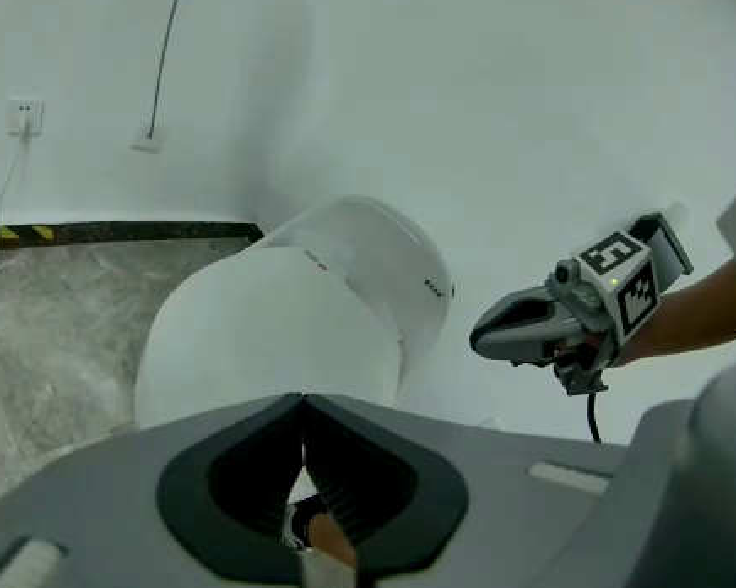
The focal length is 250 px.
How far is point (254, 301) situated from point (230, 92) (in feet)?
2.238

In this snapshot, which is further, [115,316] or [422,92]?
[422,92]

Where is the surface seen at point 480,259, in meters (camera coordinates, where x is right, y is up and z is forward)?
(0.342, 0.100, 0.771)

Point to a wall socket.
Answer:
[24,114]

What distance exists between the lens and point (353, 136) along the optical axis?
32.11 inches

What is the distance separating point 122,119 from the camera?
14.47 inches

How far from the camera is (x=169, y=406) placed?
0.200 meters

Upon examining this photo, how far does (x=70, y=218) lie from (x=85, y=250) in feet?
0.404

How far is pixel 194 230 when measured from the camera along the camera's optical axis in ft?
2.830

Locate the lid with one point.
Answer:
[270,335]

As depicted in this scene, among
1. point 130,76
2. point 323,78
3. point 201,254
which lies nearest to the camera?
point 130,76

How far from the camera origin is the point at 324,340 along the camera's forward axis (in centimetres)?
42.0

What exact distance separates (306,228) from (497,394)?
785 mm

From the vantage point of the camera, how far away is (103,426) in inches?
13.39

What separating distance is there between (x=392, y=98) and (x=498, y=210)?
1.626 feet

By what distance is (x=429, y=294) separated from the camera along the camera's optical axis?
57.3 cm

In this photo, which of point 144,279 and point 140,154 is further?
point 144,279

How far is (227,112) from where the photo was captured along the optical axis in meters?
0.595

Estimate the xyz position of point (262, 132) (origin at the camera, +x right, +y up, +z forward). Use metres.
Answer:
(-0.356, 0.586, 0.754)
